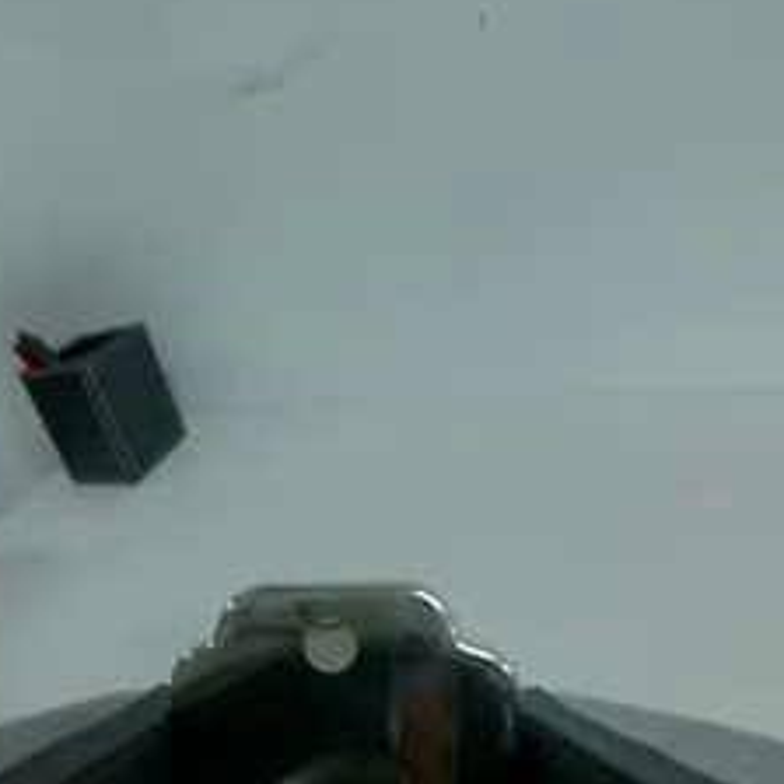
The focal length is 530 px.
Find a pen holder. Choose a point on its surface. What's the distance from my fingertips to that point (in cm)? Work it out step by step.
Where the fingertips would meet: pixel (310, 689), depth ≈ 10.7 cm
Pen holder: pixel (110, 411), depth ≈ 42.5 cm
Ahead = object depth - fingertip depth = 42.5 - 10.7 = 31.8 cm
Right of the fingertips ≈ -19.0 cm
Down from the fingertips ≈ -7.8 cm
Straight-line distance = √(ahead² + right² + down²) = √(31.8² + (-19.0)² + (-7.8)²) = 37.9 cm
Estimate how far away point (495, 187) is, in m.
0.362
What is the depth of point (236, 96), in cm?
38.4
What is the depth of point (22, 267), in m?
0.556
